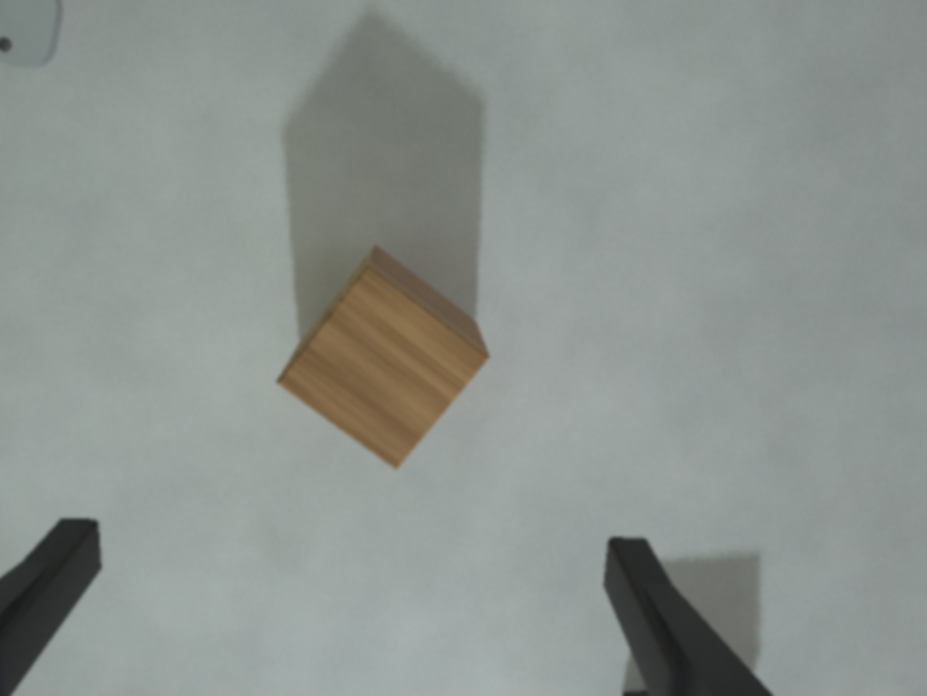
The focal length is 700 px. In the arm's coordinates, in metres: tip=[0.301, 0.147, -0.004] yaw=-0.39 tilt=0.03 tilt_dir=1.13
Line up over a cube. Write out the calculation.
Cube: pixel (385, 359)
Where the gripper would land: (374, 402)
Gap right in the picture ≈ 0.004 m
Gap up in the picture ≈ 0.024 m
Picture right, in the arm's axes = (cos(yaw), sin(yaw)) = (cos(-0.39), sin(-0.39)) = (0.925, -0.380)
Picture up, in the arm's axes = (-sin(yaw), cos(yaw)) = (0.380, 0.925)
Move = gap right × picture right + gap up × picture up = 0.004 × (0.925, -0.380) + 0.024 × (0.380, 0.925) = (0.013, 0.021) m
Target = tip + move = (0.301, 0.147) + (0.013, 0.021) = (0.314, 0.168) m
Distance to move = √(0.013² + 0.021²) = 0.025 m
Already lined up (within 0.02 m)? 0.025 ≥ 0.02, so no
